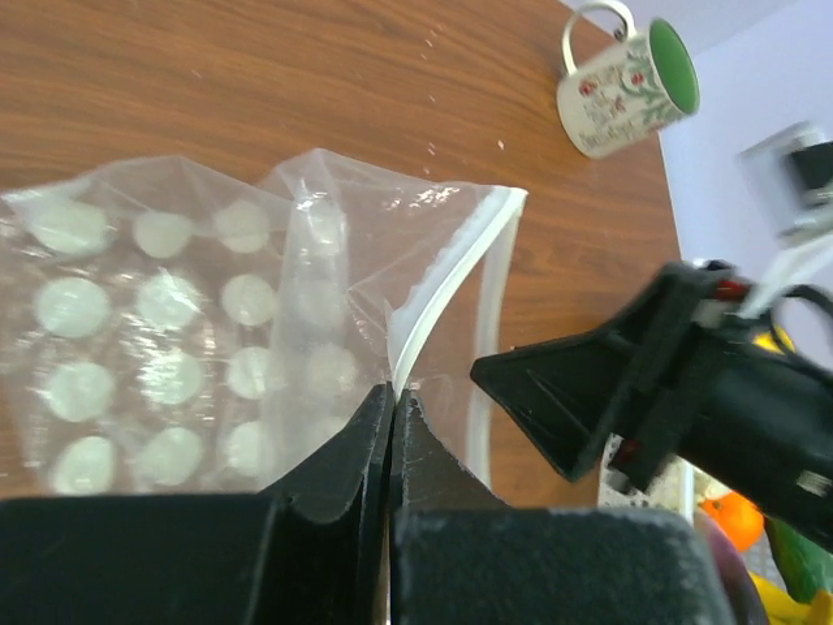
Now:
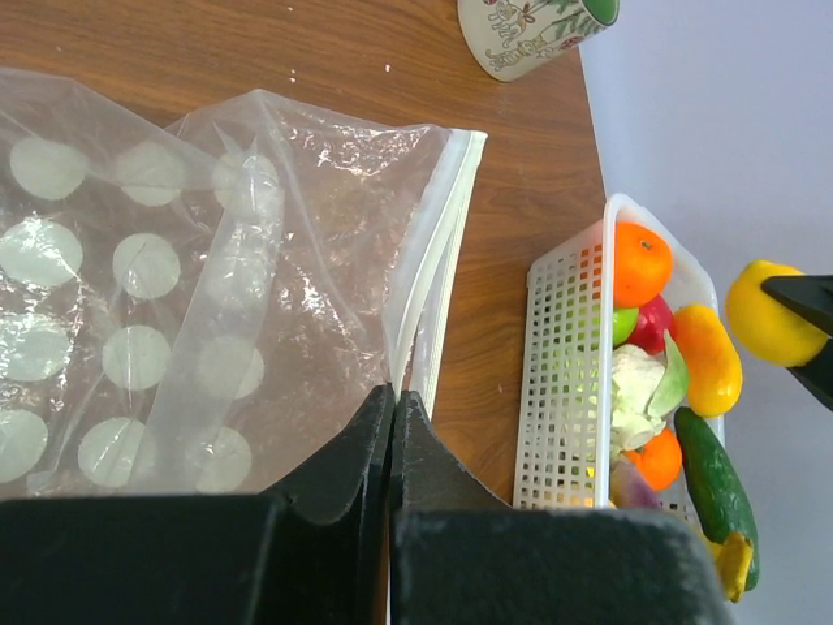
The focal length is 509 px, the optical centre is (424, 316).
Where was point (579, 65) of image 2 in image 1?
[659, 148]
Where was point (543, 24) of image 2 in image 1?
[632, 112]
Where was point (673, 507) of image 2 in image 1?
[754, 566]
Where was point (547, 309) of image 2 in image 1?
hidden
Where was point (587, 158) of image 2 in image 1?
[666, 228]
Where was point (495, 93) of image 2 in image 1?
[585, 168]
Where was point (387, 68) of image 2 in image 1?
[500, 144]
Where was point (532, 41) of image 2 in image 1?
[622, 125]
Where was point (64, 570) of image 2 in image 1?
on the gripper
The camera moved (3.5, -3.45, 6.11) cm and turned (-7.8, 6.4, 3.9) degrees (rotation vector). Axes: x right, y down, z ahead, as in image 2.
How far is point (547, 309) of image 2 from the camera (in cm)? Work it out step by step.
Match in image 1: hidden, so can't triangulate
Depth by eye: about 45.5 cm
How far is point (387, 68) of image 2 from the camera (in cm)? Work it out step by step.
Match in image 1: (500, 144)
Lens distortion: small
With the camera's turn undone = (500, 144) rotated by (7.8, -6.4, -3.9) degrees = (430, 61)
Parallax in x = 430 - 387 = 43 px
Pixels from centre = 430 - 424 = 6 px
Depth = (focal length * move right - pixels from centre * move ahead) / parallax = (509 * 3.5 - 6 * 6.11) / 43 = (1781.5 - 36.66) / 43 = 1744.84 / 43 = 40.6 cm
